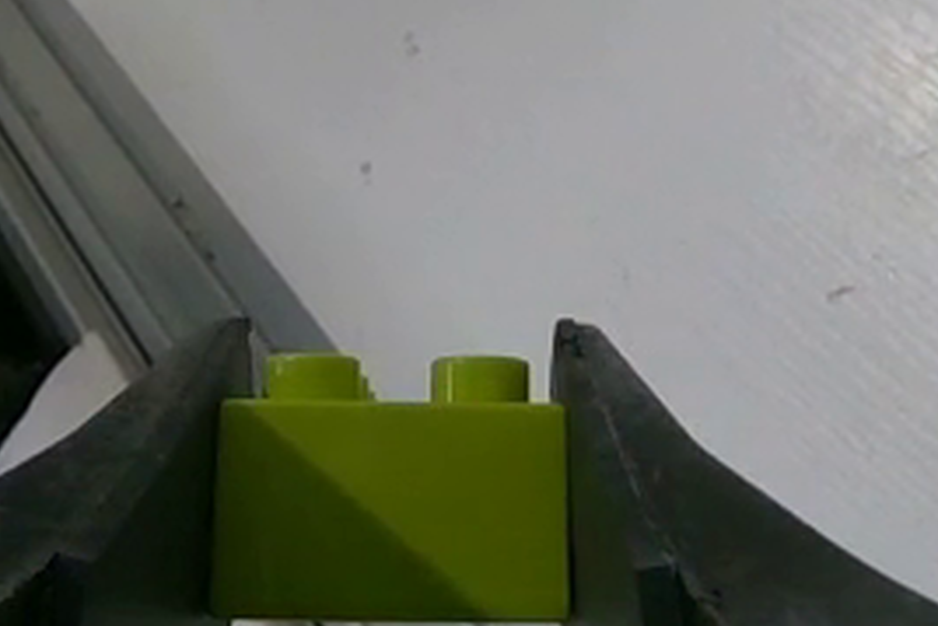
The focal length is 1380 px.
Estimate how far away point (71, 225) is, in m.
0.521
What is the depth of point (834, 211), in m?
0.317
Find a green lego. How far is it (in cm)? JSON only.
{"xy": [358, 505], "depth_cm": 12.2}
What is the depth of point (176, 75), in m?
0.500
